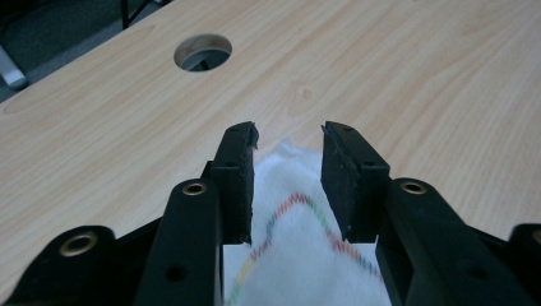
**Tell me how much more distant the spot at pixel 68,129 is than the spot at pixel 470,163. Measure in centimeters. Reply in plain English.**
The spot at pixel 68,129 sits 3.1 cm further back.

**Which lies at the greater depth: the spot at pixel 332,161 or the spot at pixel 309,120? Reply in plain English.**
The farther one is the spot at pixel 309,120.

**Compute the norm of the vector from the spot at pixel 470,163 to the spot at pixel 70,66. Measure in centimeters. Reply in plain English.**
Around 31.0 cm.

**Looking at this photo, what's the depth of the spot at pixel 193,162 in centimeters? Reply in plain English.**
The depth is 17.8 cm.

